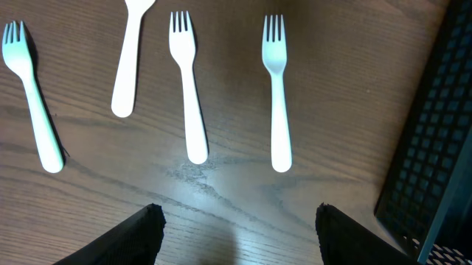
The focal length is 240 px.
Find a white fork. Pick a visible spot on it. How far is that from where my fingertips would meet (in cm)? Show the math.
Where the fingertips would meet: pixel (235, 217), depth: about 9.5 cm
White fork: pixel (274, 45), depth: about 24.3 cm
Forward = object depth - fingertip depth = 24.3 - 9.5 = 14.8 cm
Right of the fingertips: about 3.8 cm
Down from the fingertips: about -12.3 cm
Distance = sqrt(forward^2 + right^2 + down^2) = sqrt(14.8^2 + 3.8^2 + (-12.3)^2) = 19.6 cm
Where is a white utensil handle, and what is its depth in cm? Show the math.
Location: (281, 148)
Opposite edges: (281, 76), (281, 171)
Size in pixels = 171 - 76 = 95 px
True size: about 10.3 cm
Distance = focal length * true size / size in pixels = 240 * 10.3 / 95 = 26.0 cm
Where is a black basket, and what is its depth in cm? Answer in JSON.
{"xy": [423, 210], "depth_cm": 20.5}
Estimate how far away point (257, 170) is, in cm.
26.7
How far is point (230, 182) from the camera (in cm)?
26.8
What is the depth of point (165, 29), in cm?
24.5
